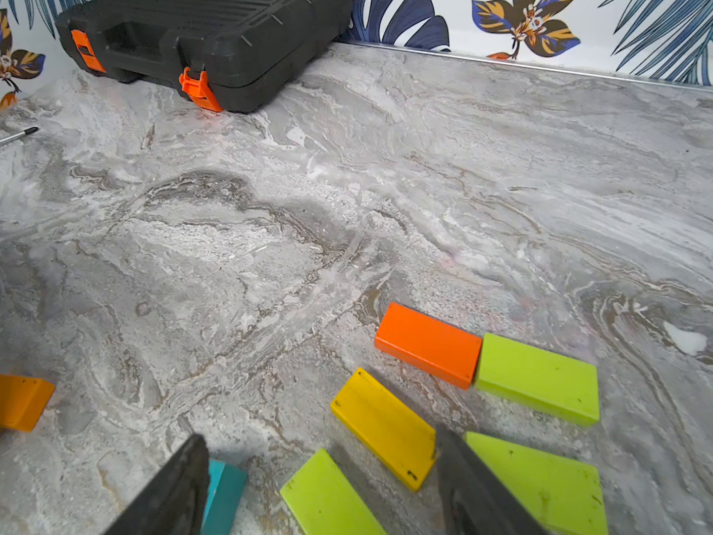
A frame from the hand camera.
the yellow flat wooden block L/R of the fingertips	Right
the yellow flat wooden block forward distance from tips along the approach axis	0.068m
